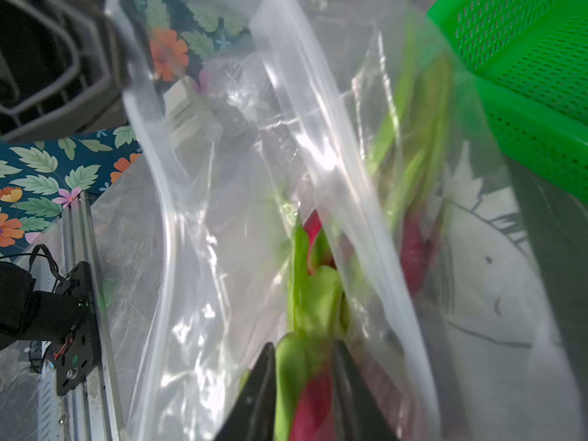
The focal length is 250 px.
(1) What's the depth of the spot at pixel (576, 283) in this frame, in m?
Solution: Roughly 0.191 meters from the viewpoint.
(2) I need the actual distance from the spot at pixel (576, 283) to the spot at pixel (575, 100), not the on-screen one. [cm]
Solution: My estimate is 17.2 centimeters.
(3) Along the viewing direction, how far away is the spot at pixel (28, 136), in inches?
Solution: The depth is 3.5 inches.
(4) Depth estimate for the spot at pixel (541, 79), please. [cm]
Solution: About 25.8 centimeters from the camera.
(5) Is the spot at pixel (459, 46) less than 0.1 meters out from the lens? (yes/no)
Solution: no
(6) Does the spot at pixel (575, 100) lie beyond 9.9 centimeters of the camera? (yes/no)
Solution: yes
